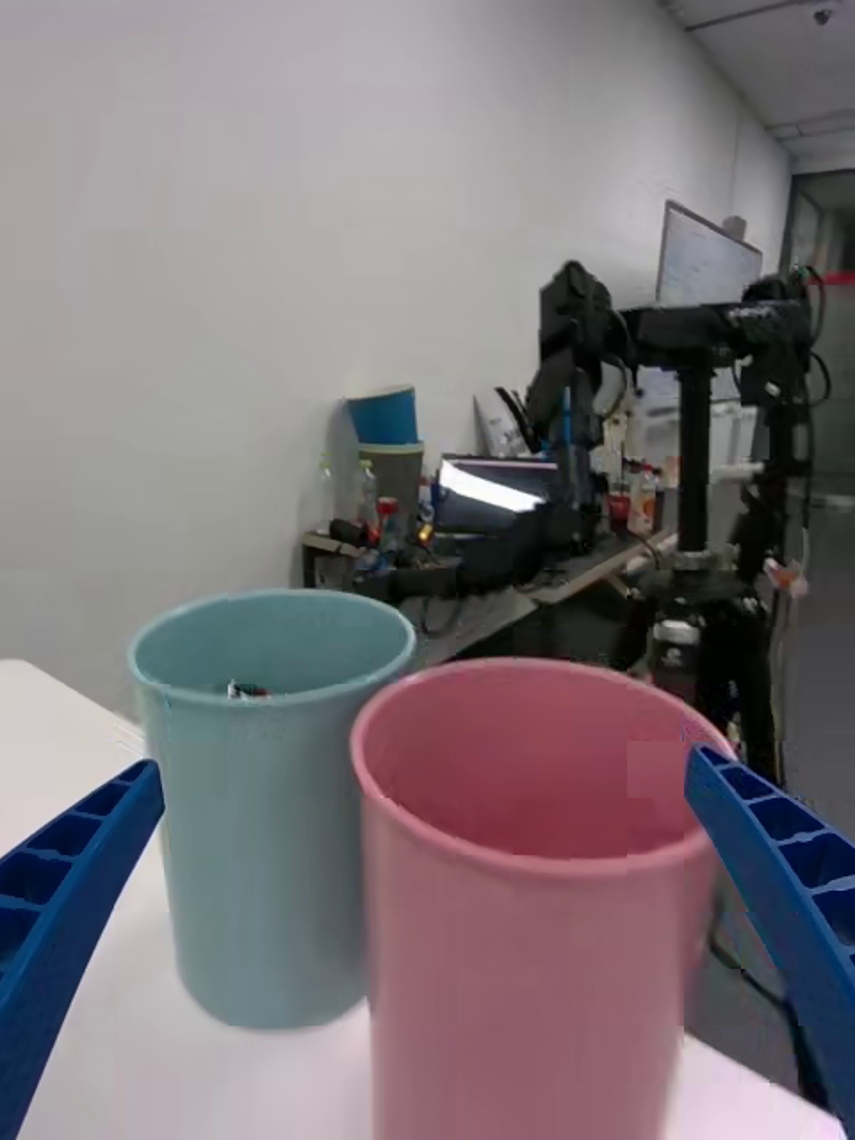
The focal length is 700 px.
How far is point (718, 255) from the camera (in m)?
3.528
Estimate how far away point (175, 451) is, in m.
1.601
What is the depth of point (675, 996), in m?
0.269
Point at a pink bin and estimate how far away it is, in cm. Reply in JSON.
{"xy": [524, 891], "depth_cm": 23.2}
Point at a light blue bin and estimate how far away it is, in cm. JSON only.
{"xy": [268, 820], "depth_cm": 35.7}
